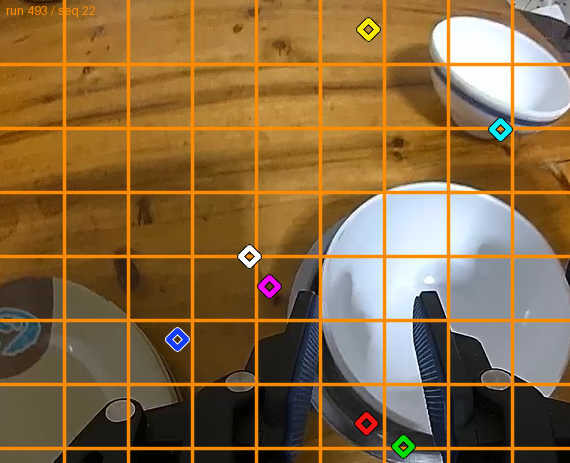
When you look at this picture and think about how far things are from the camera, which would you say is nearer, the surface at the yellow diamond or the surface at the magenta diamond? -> The surface at the magenta diamond, by the look of it.
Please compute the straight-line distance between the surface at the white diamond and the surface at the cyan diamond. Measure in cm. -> They're about 17.8 centimetres apart.
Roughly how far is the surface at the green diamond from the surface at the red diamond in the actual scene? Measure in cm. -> Around 1.8 centimetres, point to point.
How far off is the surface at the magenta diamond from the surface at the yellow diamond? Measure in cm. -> It comes to 26.7 centimetres.
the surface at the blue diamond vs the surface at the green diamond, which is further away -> The surface at the blue diamond is farther.
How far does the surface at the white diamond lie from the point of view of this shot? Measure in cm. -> Depth: 22.4 centimetres.
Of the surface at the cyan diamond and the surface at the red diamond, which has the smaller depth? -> The closer one is the surface at the red diamond.
